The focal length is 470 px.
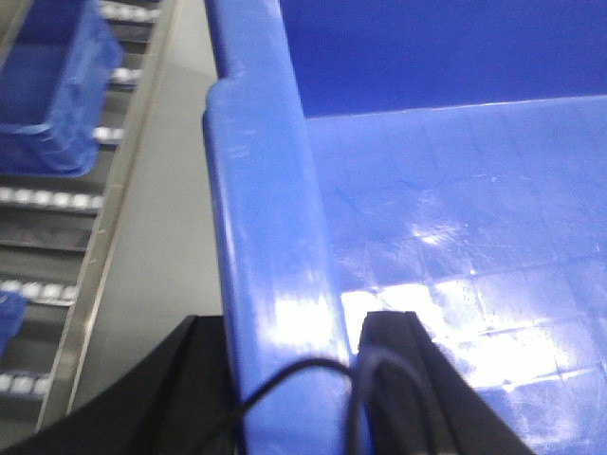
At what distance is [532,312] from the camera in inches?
10.94

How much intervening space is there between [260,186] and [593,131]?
12.41 inches

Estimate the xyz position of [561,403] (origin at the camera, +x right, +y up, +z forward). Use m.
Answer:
(0.149, -0.109, 0.261)

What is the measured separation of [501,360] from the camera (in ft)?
0.880

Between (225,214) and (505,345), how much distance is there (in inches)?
9.04

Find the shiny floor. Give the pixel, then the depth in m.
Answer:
(455,209), 0.297 m

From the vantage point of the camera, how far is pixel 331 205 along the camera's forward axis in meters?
0.289

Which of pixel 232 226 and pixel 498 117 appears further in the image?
pixel 498 117

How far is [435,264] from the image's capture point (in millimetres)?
283

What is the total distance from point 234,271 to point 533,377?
0.238 m

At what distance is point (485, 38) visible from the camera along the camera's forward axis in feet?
0.894

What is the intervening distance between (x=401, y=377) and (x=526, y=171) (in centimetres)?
27.0

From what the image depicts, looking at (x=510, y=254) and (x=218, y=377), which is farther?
(x=510, y=254)

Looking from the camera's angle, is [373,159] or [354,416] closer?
[354,416]

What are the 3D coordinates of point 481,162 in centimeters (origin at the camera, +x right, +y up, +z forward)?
(12.5, 3.0, 31.2)

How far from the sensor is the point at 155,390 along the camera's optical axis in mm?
80

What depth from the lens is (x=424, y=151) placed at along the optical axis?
31.0 cm

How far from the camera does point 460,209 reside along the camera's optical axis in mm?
297
